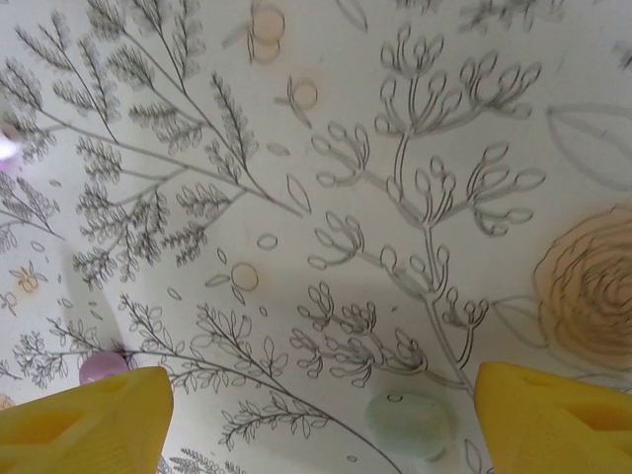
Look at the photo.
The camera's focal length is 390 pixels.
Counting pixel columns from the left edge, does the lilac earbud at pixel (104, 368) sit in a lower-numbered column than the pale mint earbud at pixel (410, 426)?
yes

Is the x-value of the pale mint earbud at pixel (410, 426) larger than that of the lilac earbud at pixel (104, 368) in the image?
yes

